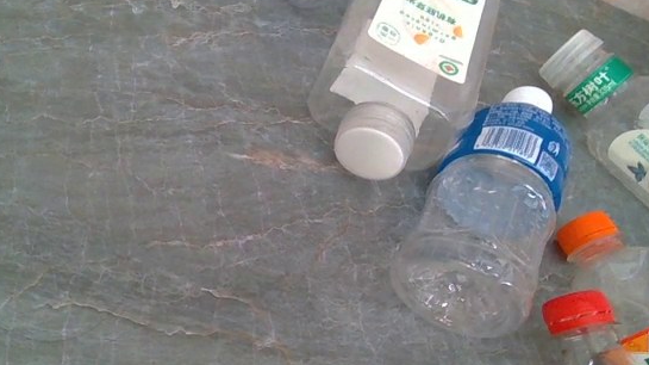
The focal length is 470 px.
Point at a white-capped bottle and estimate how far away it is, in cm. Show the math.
Pixel: (405, 57)
Endpoints: (336, 37), (477, 98)
Span in the image = √((477 − 336)² + (98 − 37)²) = 154 px
Actual span ≈ 8.3 cm
Distance from the camera = focal length × actual span ÷ span in the image = 470 × 8.3 ÷ 154 = 25.3 cm
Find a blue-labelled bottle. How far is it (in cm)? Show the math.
Pixel: (487, 229)
Endpoints: (434, 180), (549, 237)
Span in the image = √((549 − 434)² + (237 − 180)²) = 128 px
Actual span ≈ 6.0 cm
Distance from the camera = focal length × actual span ÷ span in the image = 470 × 6.0 ÷ 128 = 22.0 cm
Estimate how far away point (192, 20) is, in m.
0.29
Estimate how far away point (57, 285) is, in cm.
20.2
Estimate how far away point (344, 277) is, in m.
0.24
